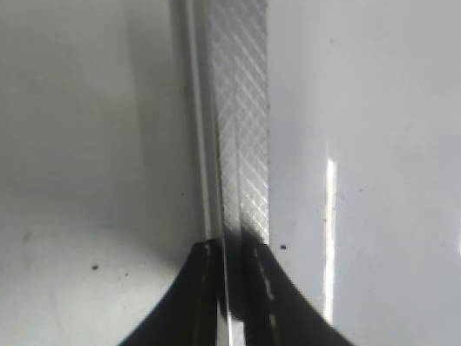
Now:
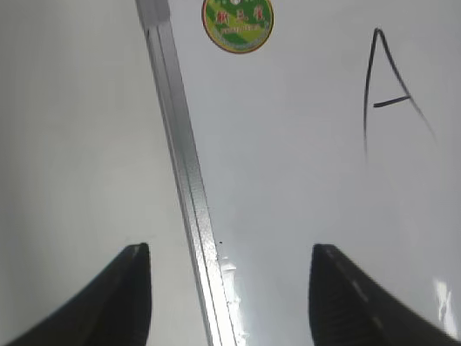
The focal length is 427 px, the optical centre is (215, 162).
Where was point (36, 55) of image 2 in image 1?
out of view
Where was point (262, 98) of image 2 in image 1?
out of view
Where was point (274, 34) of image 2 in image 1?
out of view
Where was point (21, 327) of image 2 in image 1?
out of view
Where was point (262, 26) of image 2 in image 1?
out of view
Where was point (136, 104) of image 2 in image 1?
out of view
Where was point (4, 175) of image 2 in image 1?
out of view
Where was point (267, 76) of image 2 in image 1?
out of view
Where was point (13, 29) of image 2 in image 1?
out of view
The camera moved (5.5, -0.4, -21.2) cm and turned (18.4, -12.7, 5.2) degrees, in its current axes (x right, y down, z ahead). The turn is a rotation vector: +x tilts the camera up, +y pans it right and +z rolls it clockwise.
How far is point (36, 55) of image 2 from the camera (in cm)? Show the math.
In image 1: out of view, so can't triangulate
Depth by eye: about 30.9 cm
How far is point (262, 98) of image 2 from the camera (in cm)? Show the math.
In image 1: out of view, so can't triangulate
Depth by eye: about 33.8 cm
